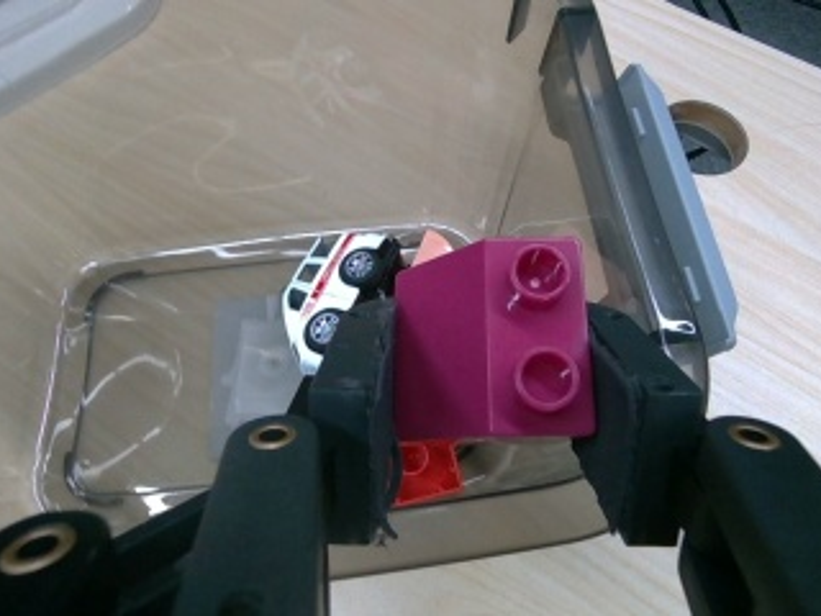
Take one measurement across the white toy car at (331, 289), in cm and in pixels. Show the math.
Real size ≈ 5.3 cm
Opposite edges: (289, 335), (384, 234)
Size in the image = sqrt((384 - 289)^2 + (335 - 234)^2) = 139 px
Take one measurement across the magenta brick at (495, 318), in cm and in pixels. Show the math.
Real size ≈ 3.0 cm
Opposite edges: (495, 239), (495, 435)
Size in the image = 435 - 239 = 196 px
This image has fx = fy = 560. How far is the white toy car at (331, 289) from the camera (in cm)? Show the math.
Distance from the camera = focal length * real size / size in the image = 560 * 5.3 / 139 = 21.4 cm
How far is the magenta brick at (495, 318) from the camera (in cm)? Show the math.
Distance from the camera = focal length * real size / size in the image = 560 * 3.0 / 196 = 8.6 cm
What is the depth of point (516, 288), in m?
0.08
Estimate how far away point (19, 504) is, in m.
0.22
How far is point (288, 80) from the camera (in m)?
0.31
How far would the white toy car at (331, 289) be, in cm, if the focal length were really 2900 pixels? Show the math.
Distance from the camera = focal length * real size / size in the image = 2900 * 5.3 / 139 = 110.6 cm
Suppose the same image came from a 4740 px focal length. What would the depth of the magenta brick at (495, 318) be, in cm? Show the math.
Distance from the camera = focal length * real size / size in the image = 4740 * 3.0 / 196 = 72.6 cm
